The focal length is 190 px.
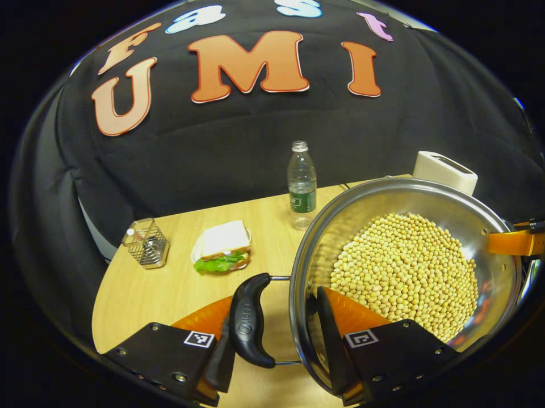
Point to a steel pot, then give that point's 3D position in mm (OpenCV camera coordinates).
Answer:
(327, 241), at (53, 41, 166)

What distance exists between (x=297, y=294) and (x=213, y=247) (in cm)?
26.7

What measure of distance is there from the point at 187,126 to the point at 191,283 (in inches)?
19.39

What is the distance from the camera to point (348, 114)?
45.7 centimetres

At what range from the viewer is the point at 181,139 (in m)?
0.492

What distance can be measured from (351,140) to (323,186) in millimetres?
203

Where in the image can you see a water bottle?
(302, 184)

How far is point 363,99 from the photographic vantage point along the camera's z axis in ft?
1.369

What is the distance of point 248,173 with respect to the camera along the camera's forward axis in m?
0.591

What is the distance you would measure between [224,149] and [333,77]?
1.393 feet

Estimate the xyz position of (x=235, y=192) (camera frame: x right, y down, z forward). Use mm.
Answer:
(-131, -44, 629)

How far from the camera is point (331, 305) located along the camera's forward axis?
9.9 cm

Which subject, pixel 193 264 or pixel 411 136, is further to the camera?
pixel 411 136

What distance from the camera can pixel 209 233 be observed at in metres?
0.376

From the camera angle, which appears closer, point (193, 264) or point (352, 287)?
point (352, 287)

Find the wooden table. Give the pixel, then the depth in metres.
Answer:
[164,292], 0.277 metres

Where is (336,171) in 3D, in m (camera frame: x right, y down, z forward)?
(0.216, -0.125, 0.573)

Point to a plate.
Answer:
[197,250]

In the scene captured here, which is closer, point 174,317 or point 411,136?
point 174,317

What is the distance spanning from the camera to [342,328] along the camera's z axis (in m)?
0.069

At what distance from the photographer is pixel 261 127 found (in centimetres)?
50.8

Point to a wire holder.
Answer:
[146, 243]
